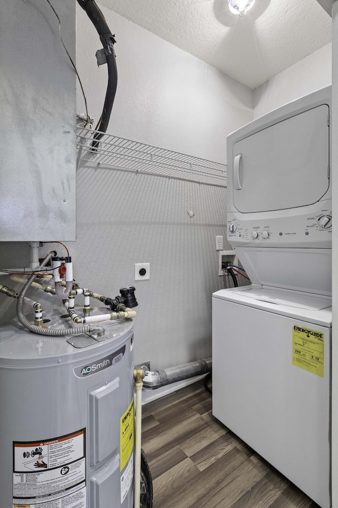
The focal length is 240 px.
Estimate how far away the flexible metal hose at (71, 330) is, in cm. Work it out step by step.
Edges: (47, 255), (102, 335)
Real span ≈ 32.7 cm
Apparent span = √((102 - 47)² + (335 - 255)²) = 97 px
Depth = focal length × real span / apparent span = 240 × 32.7 / 97 = 80.9 cm
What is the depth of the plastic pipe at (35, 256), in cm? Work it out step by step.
Edges: (33, 241), (33, 270)
Real span ≈ 11.1 cm
Apparent span = 270 - 241 = 29 px
Depth = focal length × real span / apparent span = 240 × 11.1 / 29 = 91.9 cm
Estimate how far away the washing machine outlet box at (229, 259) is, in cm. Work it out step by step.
Edges: (223, 250), (223, 275)
Real span ≈ 21.9 cm
Apparent span = 275 - 250 = 25 px
Depth = focal length × real span / apparent span = 240 × 21.9 / 25 = 210.2 cm
